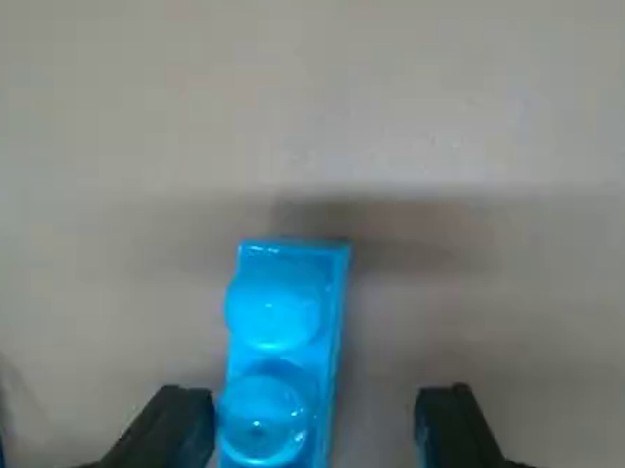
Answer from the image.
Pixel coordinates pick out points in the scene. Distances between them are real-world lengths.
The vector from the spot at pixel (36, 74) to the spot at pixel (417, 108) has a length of 5.7 inches.
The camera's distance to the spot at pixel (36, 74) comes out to 8.4 inches.
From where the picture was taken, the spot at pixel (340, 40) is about 7.6 inches away.
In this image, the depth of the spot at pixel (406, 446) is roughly 7.8 inches.
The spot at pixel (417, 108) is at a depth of 7.5 inches.
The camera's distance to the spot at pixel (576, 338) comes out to 7.4 inches.
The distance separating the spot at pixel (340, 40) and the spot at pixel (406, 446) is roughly 5.9 inches.
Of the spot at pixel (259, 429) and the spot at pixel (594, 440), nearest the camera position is the spot at pixel (259, 429).
